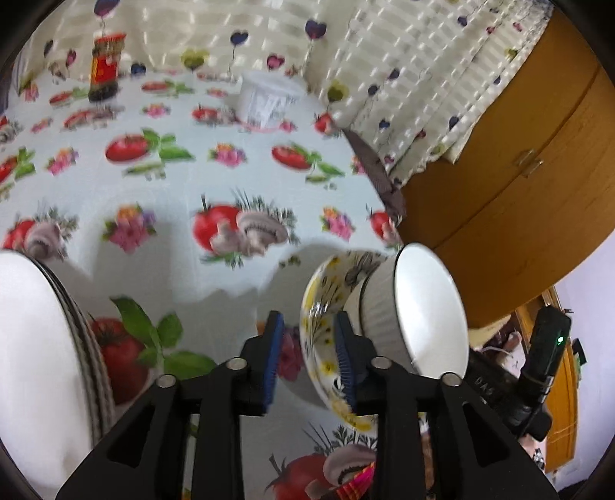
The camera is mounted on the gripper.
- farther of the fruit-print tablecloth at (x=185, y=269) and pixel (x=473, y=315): pixel (x=473, y=315)
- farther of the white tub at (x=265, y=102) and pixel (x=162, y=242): the white tub at (x=265, y=102)
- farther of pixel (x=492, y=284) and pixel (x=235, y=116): pixel (x=492, y=284)
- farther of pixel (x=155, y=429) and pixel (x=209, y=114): pixel (x=209, y=114)
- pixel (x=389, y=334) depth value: 0.124 m
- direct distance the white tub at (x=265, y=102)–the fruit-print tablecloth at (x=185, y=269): 0.286 m
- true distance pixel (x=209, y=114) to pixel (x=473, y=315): 1.064 m
